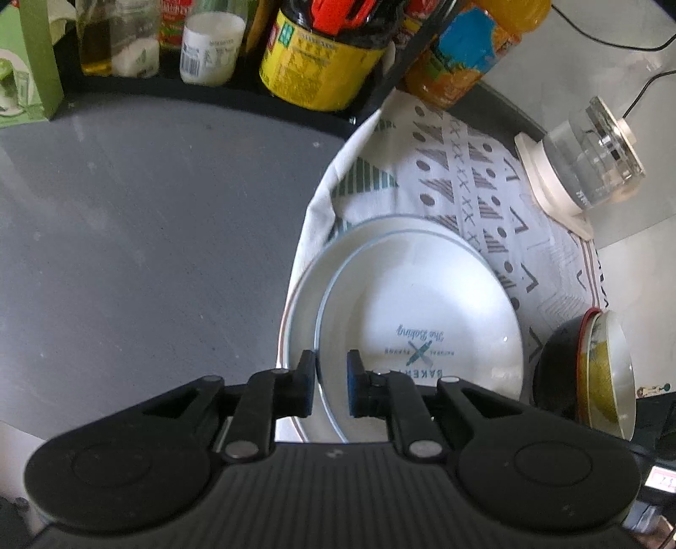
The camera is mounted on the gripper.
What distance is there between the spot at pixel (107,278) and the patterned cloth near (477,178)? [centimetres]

41.0

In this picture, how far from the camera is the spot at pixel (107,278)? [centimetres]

18.1

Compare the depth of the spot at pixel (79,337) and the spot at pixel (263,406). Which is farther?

spot at pixel (79,337)

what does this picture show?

a robot gripper's view of white plates on a patterned cloth, with jars, bottles and bowls around them on a grey surface.

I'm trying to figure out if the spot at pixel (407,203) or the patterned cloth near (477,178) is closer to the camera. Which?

spot at pixel (407,203)

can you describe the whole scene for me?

a black gripper is reaching over a dark grey surface toward white plates sitting on a white cloth with grey and green patterns. jars and bottles are lined up on a dark rack along the top, including a yellow container with a dark lid. on the right there's a clear glass container on a white base and a few nested bowls.

